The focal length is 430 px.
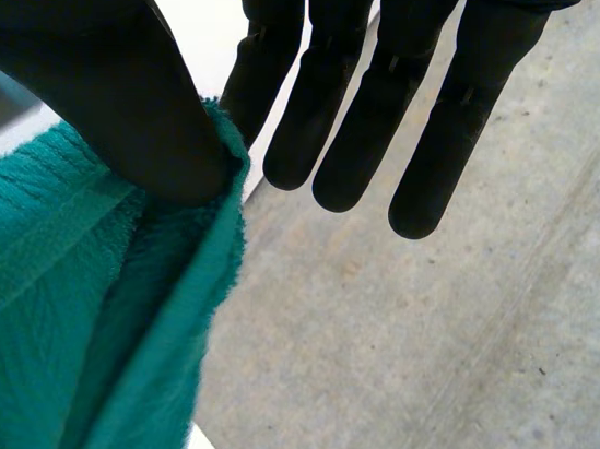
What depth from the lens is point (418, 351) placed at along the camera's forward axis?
671 mm

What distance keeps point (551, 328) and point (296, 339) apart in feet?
1.308

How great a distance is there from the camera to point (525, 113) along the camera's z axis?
74.9cm

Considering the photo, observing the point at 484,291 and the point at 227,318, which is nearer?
the point at 484,291

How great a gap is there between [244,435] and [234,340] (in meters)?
0.173

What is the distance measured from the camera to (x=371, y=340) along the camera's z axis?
2.341ft

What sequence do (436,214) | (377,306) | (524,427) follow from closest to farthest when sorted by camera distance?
(436,214), (524,427), (377,306)

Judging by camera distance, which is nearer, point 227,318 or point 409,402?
point 409,402

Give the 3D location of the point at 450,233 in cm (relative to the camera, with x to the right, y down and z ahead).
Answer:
(24.9, 1.4, 72.3)

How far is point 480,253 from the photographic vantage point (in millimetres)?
687

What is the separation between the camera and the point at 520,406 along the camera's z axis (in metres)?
0.580

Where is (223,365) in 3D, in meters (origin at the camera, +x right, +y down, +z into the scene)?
(-0.149, 0.275, 0.832)

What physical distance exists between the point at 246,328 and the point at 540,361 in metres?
0.498

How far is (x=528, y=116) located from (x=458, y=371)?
442 mm

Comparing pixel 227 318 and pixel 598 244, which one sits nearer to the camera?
pixel 598 244

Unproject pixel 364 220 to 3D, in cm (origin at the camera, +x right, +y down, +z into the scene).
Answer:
(12.0, -0.8, 81.2)

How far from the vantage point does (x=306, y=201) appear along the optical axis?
2.948ft

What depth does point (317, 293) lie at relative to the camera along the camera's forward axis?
79.7 cm

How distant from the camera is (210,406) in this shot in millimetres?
808

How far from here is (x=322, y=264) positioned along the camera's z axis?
816 millimetres

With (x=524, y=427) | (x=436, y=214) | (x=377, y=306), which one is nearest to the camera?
(x=436, y=214)

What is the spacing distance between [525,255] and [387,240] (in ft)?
0.711

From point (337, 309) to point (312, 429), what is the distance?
7.90 inches
